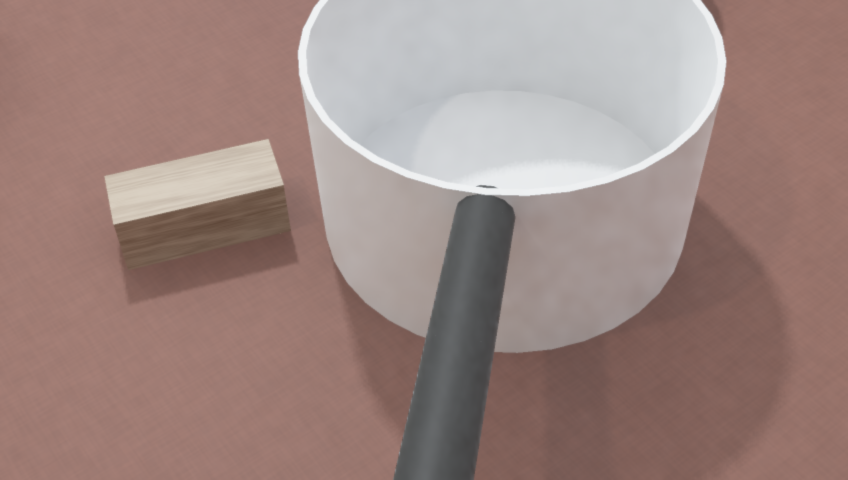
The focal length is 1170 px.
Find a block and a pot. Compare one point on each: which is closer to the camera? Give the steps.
Block: at (197, 204), depth ≈ 50.6 cm
Pot: at (504, 131), depth ≈ 57.1 cm
Compare the depths: 50.6 < 57.1
Closer to the camera: block
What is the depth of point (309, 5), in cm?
65.0
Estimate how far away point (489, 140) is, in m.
0.567
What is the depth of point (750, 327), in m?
0.491
